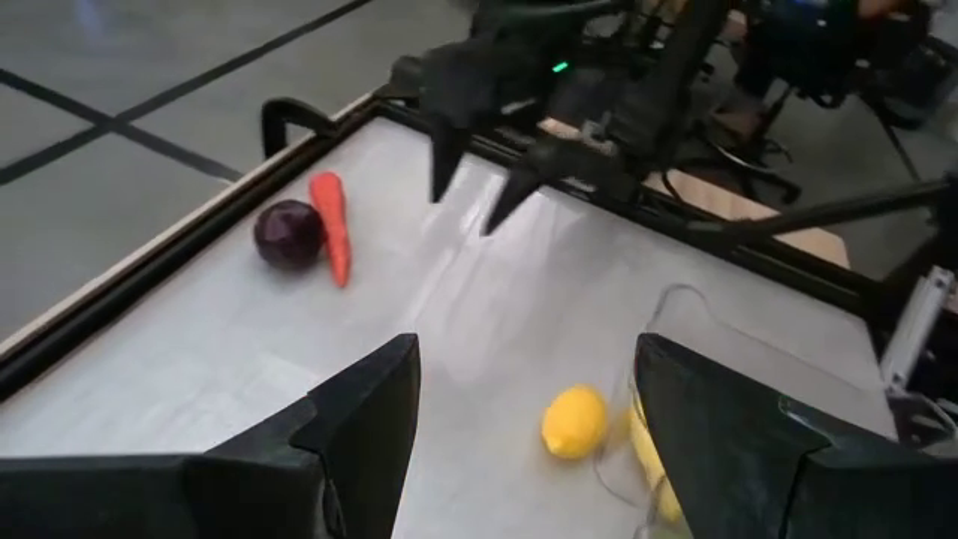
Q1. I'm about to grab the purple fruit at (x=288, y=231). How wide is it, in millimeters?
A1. That'd be about 62 millimeters.

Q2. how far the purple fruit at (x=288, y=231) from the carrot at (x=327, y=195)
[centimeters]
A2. Somewhere around 8.5 centimeters.

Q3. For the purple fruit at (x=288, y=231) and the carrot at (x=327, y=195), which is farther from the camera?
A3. the carrot

